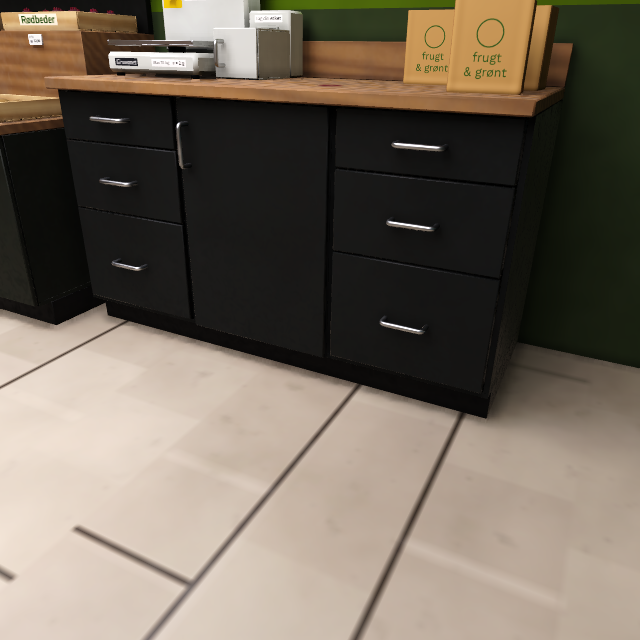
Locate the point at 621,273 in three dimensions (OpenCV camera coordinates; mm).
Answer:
(990, -153, 1841)

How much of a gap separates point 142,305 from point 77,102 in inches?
27.51

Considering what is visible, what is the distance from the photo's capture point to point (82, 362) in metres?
1.905

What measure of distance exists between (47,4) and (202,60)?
1.173 m

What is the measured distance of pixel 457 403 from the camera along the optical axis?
1.669 m

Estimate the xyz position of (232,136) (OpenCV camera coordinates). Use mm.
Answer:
(-248, -520, 1588)

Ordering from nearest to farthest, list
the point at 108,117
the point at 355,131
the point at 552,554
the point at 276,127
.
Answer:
the point at 552,554 → the point at 355,131 → the point at 276,127 → the point at 108,117

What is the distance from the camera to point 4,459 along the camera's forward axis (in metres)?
1.451

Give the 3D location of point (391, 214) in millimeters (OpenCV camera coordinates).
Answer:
(187, -275, 1464)

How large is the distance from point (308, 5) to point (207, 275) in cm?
102.3

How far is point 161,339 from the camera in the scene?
2.066m

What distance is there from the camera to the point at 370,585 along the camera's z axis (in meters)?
1.125

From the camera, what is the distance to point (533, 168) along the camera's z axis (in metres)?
1.396

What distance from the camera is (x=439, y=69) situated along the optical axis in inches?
66.25

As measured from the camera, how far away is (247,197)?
1.644 m

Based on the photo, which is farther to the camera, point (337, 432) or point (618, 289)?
point (618, 289)

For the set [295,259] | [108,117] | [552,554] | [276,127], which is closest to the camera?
[552,554]

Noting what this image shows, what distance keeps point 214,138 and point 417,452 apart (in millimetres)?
1052

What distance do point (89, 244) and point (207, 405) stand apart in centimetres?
80.5

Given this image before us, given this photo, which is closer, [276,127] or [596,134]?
[276,127]

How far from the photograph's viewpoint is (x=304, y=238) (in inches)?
63.34

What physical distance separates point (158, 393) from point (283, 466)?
52.6 cm

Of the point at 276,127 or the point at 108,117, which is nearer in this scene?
the point at 276,127
